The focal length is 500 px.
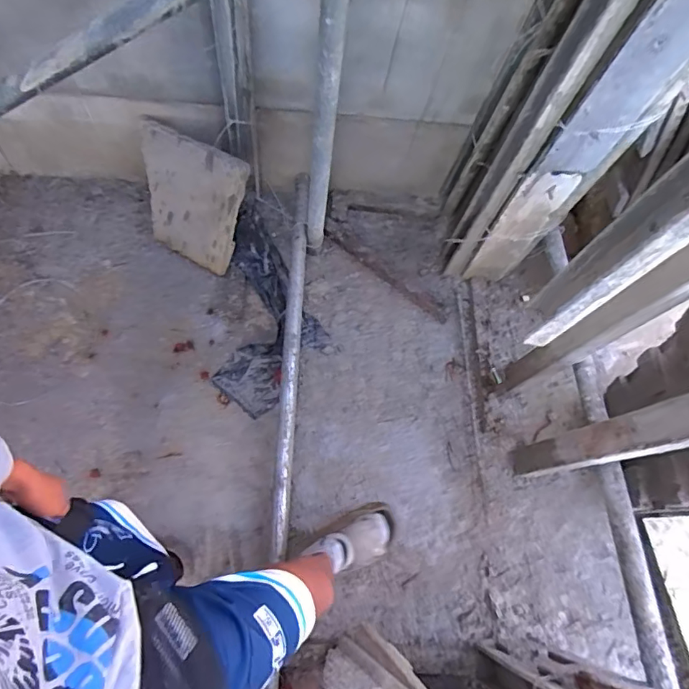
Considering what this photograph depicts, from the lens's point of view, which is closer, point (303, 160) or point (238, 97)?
point (238, 97)

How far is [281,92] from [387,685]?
4.561 feet

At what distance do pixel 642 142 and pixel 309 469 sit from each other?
109.8 centimetres

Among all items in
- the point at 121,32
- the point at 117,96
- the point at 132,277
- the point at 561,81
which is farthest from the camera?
the point at 132,277

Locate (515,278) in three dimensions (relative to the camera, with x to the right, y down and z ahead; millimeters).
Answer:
(537, -209, 1647)

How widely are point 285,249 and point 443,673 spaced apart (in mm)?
1214

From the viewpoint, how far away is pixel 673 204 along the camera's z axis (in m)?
0.699

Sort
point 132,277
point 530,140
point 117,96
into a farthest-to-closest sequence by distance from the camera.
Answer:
point 132,277 → point 117,96 → point 530,140

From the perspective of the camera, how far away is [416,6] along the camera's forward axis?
1.078m

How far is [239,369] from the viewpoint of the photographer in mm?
1427

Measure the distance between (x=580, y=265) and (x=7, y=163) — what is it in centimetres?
164.1

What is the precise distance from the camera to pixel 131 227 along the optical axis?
4.984ft

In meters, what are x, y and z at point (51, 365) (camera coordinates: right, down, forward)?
(-0.840, 0.062, 1.358)

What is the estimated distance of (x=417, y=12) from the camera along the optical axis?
3.590 feet

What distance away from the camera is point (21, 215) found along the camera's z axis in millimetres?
1480

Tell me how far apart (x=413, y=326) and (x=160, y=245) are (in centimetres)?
81.9

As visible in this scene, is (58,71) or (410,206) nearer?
(58,71)

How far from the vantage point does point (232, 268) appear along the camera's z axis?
58.69 inches

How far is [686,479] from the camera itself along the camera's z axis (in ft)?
3.449

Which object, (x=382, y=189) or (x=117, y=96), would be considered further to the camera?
(x=382, y=189)

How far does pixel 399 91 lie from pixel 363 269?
1.651ft

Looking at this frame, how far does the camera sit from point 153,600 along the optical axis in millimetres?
486

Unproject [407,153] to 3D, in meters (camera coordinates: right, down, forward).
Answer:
(0.176, -0.552, 1.481)
